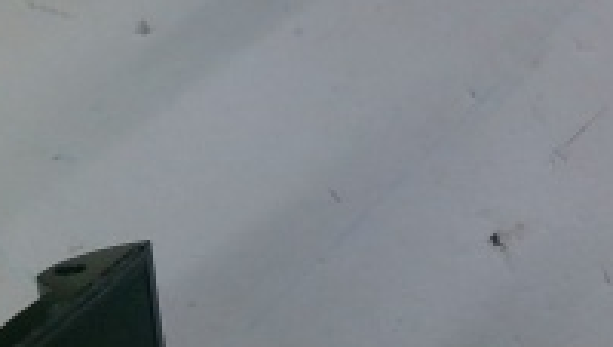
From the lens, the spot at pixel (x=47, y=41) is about 273 millimeters away.
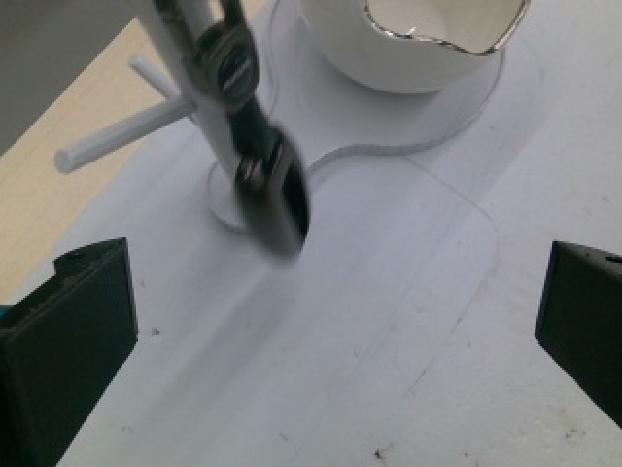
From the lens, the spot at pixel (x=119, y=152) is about 291 millimeters away.
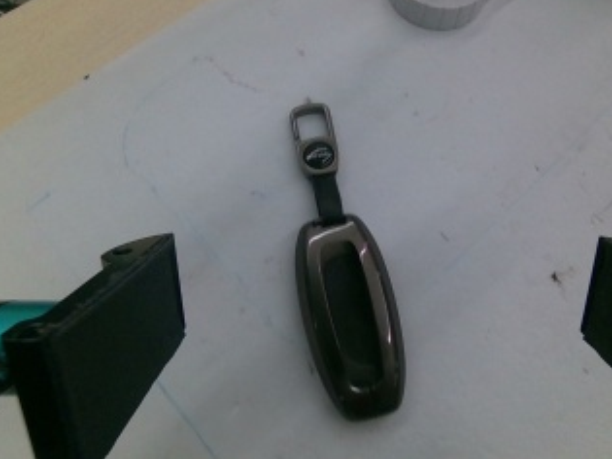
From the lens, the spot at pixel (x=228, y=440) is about 181 millimeters away.
